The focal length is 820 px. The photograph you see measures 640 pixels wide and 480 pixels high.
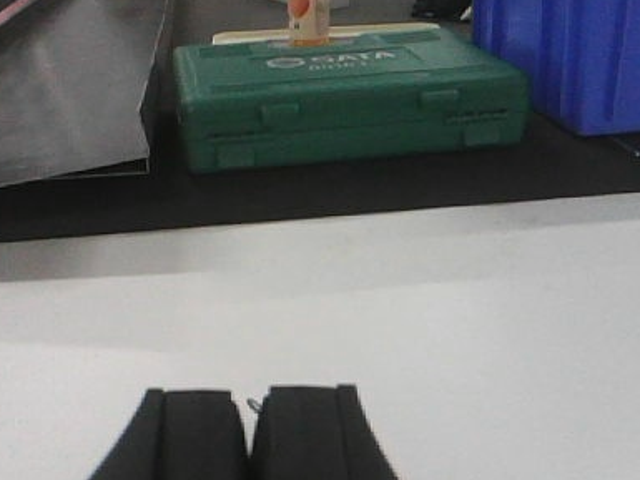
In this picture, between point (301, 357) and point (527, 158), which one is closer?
point (301, 357)

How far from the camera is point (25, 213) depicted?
762mm

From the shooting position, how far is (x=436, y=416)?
501 millimetres

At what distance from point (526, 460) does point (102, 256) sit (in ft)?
1.351

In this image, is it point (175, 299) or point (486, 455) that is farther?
point (175, 299)

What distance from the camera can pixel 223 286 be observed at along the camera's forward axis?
0.660 meters

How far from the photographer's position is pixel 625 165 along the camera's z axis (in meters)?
0.837

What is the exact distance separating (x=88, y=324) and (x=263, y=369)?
150 mm

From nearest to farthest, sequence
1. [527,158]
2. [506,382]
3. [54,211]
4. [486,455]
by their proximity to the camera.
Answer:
1. [486,455]
2. [506,382]
3. [54,211]
4. [527,158]

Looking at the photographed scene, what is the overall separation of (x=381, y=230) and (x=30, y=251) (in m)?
0.320

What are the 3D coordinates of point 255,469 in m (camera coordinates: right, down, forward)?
(-0.008, 0.028, 0.099)

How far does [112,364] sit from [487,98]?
1.504 ft

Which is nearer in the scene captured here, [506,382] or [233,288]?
[506,382]

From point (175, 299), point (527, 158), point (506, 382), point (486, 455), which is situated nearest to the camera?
point (486, 455)

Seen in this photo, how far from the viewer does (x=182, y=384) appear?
0.532 metres

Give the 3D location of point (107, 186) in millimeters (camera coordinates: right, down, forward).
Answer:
(-206, -52, 781)

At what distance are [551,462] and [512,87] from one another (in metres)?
0.450

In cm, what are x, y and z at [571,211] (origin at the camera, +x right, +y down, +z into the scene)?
(23.2, -2.6, 78.9)

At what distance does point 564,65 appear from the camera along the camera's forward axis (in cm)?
85.5

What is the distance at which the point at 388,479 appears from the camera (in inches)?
3.91

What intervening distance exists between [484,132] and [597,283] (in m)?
0.225

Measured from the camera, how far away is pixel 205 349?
0.573 m

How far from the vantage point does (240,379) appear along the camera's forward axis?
21.14 inches
